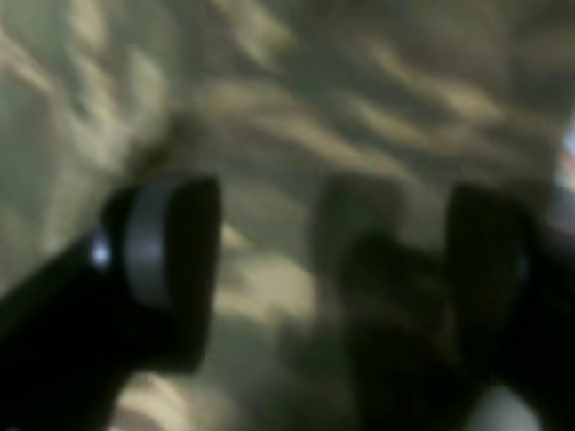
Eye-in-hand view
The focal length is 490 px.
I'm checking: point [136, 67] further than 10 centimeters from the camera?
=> yep
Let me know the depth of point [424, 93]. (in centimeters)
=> 16.6
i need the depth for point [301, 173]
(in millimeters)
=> 182
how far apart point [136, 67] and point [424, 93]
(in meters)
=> 0.132
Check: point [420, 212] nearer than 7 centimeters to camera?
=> nope
